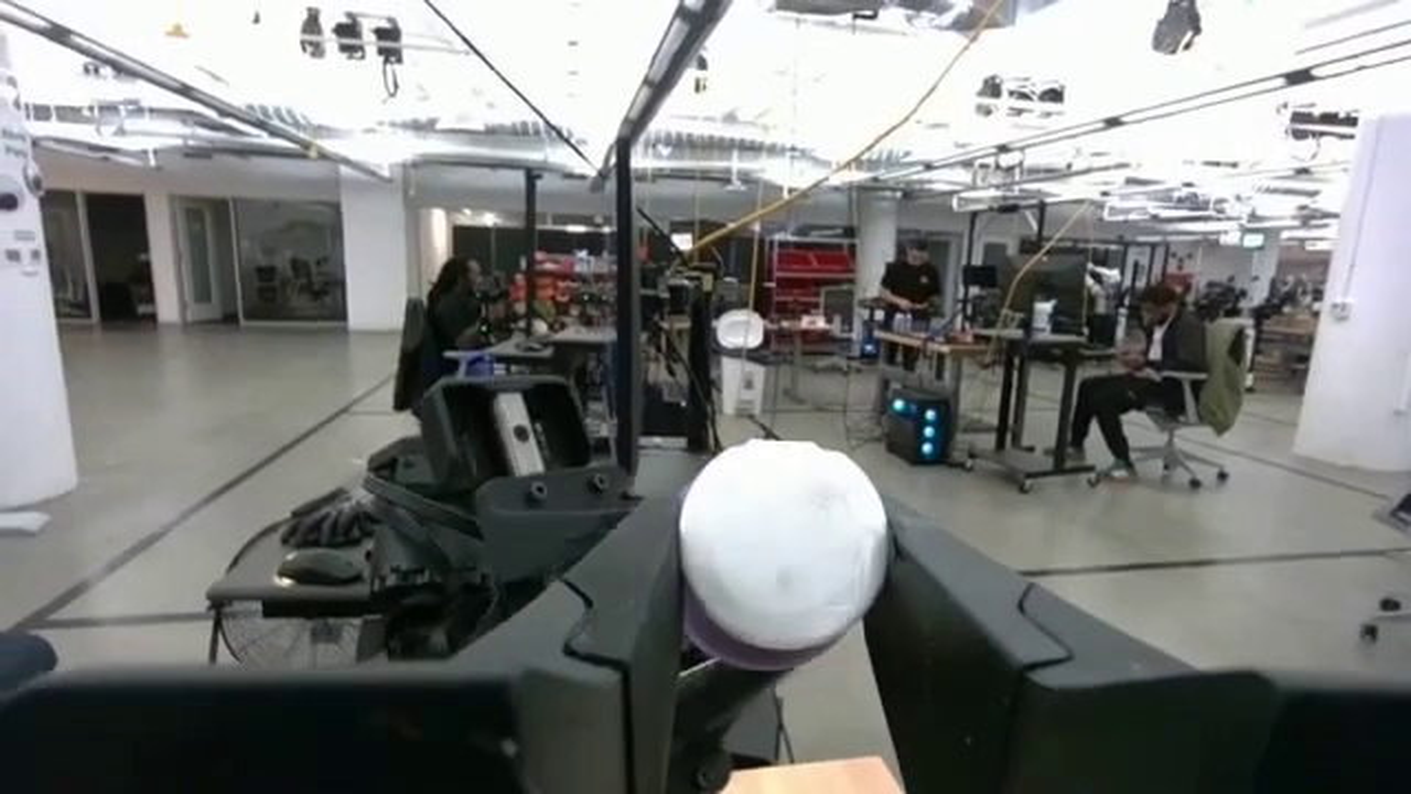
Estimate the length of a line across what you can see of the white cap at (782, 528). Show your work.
Real size ≈ 3.0 cm
Edges: (782, 442), (782, 671)
Size in pixels = 671 - 442 = 229 px
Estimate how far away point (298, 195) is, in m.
5.925
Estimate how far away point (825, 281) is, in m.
6.011
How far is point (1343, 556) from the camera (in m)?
3.516
